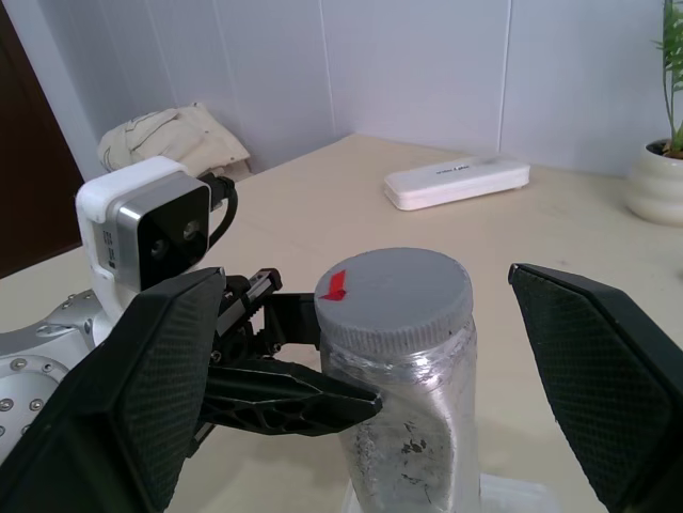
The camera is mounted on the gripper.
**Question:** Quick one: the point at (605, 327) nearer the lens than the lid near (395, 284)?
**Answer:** yep

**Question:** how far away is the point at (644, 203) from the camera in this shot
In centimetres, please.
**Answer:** Depth: 47.8 cm.

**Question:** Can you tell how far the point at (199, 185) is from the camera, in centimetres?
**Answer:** Around 16.8 cm.

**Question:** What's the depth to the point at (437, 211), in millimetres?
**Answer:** About 571 mm.

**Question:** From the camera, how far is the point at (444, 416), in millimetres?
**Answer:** That's 131 mm.

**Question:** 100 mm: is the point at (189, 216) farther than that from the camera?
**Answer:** yep

